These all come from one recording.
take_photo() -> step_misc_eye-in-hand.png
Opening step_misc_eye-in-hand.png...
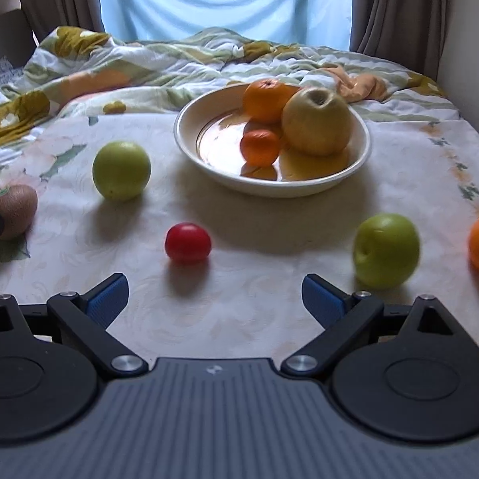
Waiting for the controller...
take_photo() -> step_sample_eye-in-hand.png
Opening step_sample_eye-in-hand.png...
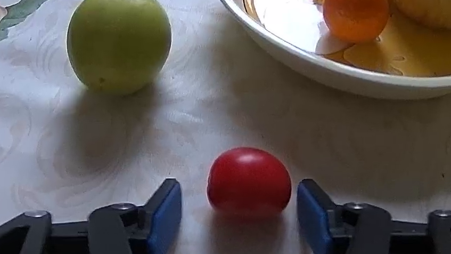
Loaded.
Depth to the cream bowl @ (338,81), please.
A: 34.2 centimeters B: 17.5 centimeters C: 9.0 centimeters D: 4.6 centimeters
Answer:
B: 17.5 centimeters
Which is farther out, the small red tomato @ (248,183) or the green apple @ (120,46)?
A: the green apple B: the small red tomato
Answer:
A: the green apple
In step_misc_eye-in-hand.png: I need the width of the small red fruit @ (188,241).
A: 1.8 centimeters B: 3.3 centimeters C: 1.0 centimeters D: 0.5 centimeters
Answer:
B: 3.3 centimeters
